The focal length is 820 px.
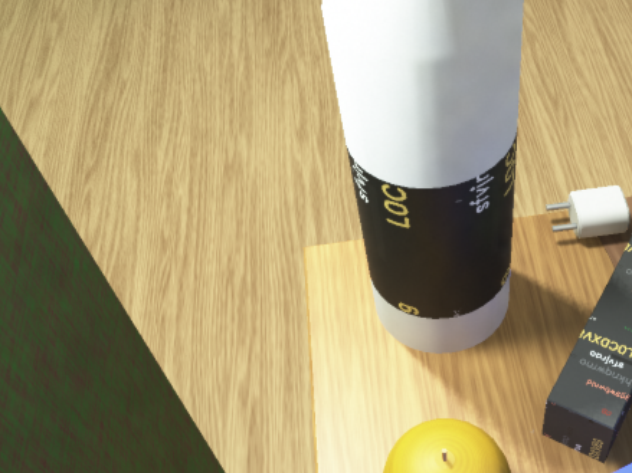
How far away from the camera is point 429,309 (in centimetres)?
47.7

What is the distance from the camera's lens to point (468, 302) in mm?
474

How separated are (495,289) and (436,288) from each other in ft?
0.148

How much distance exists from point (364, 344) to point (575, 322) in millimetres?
133

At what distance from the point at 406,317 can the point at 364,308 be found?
56 mm

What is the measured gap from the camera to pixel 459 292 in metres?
0.463

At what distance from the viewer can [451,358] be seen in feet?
1.674

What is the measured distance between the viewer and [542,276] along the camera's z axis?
21.16 inches

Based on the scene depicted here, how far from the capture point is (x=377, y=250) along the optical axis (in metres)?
0.459

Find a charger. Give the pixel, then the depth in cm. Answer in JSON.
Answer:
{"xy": [595, 212], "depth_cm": 53.4}

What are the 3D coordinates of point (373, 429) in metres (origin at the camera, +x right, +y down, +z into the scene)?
(0.035, 0.115, 0.489)

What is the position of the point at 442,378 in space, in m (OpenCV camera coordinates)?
(0.078, 0.088, 0.502)

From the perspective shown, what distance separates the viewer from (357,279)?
22.05 inches

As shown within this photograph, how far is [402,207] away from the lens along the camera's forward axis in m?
0.411
